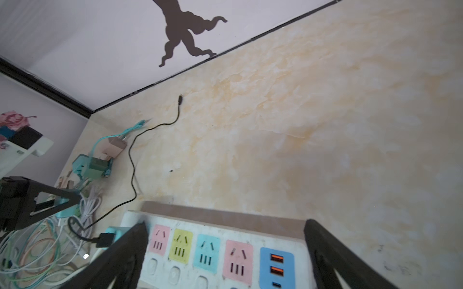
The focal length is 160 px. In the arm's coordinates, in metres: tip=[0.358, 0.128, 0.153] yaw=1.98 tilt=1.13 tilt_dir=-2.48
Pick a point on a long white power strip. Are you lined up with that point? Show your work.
Long white power strip: at (198, 255)
Going straight down, the gripper lands at: (270, 241)
Error right in the picture ~ -0.092 m
Error up in the picture ~ -0.011 m
Picture right, in the arm's axes = (cos(yaw), sin(yaw)) = (cos(1.98), sin(1.98)) = (-0.398, 0.917)
Picture up, in the arm's axes = (-sin(yaw), cos(yaw)) = (-0.917, -0.398)
Move = error right * picture right + error up * picture up = -0.092 * (-0.398, 0.917) + (-0.011) * (-0.917, -0.398) = (0.047, -0.080) m
Goal = tip + move = (0.358, 0.128) + (0.047, -0.080) = (0.405, 0.048) m
Distance to move = sqrt(0.047**2 + (-0.080)**2) = 0.093 m
Lined up (within 0.02 m)? 0.093 >= 0.02, so no
